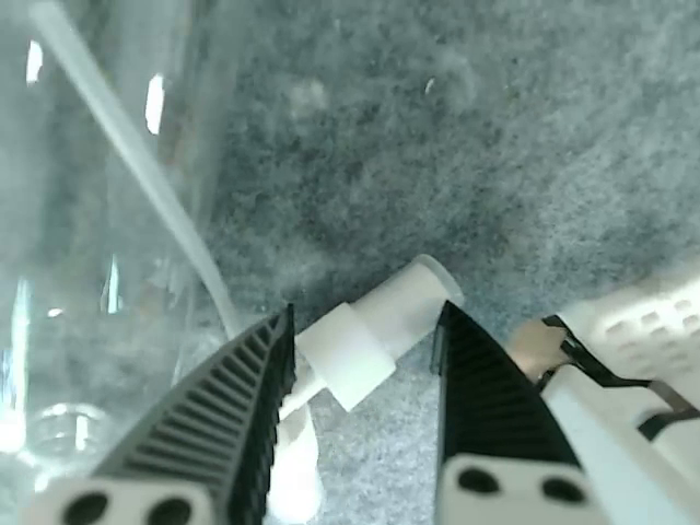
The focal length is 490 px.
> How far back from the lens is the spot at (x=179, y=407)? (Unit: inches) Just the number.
4
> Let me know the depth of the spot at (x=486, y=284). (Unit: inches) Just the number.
6
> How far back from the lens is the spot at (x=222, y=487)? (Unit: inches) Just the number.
3
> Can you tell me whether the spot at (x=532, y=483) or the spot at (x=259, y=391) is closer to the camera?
spot at (x=532, y=483)
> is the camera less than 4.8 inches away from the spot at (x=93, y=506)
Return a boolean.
true
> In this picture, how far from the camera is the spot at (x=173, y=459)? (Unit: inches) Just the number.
3
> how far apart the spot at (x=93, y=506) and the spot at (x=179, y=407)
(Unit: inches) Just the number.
1
